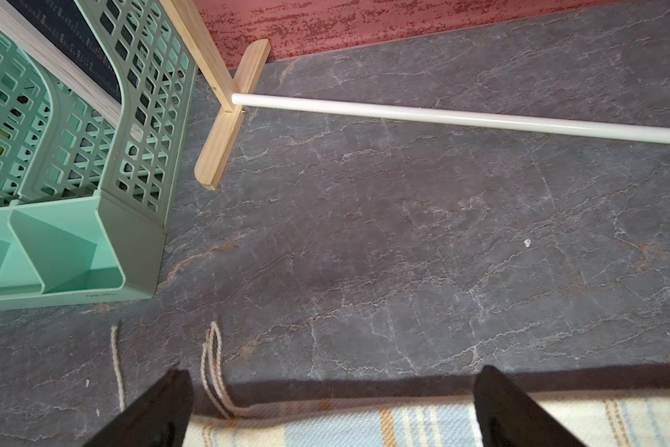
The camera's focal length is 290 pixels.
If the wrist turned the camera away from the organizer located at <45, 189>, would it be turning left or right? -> Right.
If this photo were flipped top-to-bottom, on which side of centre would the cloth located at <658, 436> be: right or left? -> Right.
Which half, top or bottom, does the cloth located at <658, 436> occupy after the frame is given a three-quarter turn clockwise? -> Top.
